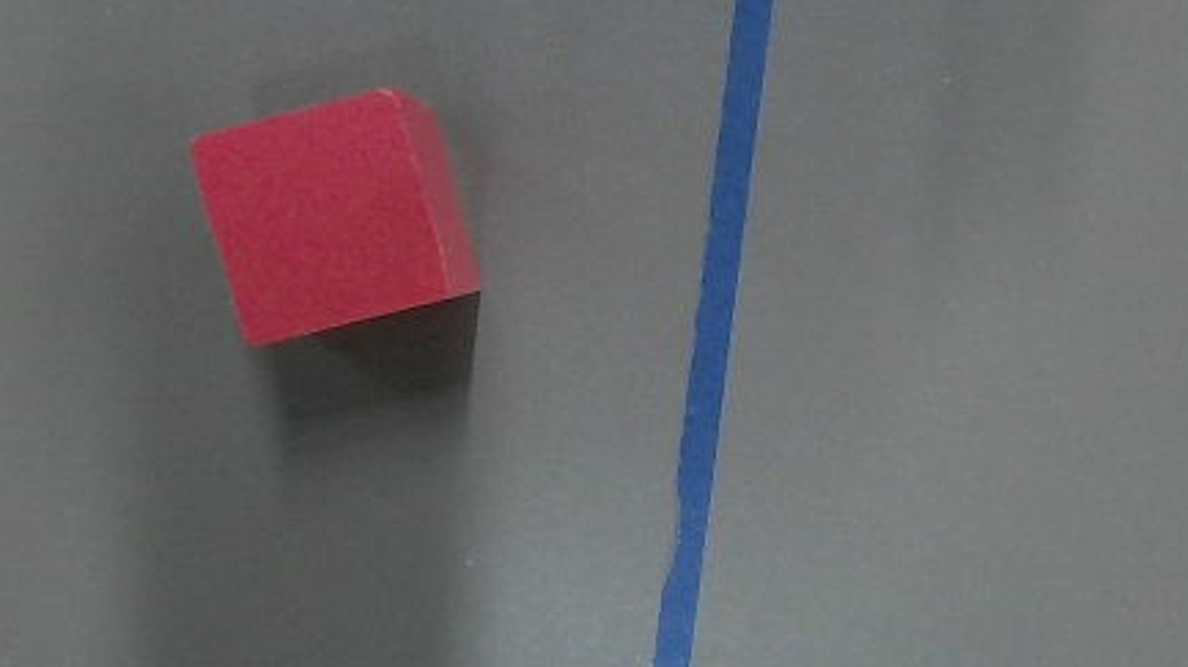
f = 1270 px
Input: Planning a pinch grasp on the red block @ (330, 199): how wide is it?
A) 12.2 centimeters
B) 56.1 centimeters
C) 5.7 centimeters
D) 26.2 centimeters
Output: C)
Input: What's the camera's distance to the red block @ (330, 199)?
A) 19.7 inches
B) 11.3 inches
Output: B)
